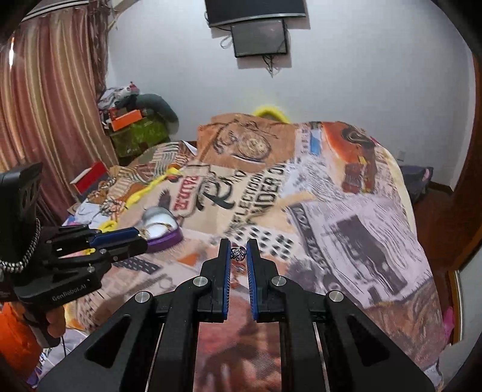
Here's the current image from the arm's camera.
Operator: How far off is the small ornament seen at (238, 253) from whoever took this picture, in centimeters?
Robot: 12.2 cm.
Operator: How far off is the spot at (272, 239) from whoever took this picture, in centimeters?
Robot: 26.4 cm.
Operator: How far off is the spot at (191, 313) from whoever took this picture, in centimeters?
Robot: 6.0 cm.
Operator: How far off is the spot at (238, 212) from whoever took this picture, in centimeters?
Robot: 36.6 cm.
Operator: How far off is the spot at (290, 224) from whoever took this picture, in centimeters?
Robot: 27.7 cm.
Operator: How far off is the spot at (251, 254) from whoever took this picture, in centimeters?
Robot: 10.2 cm.
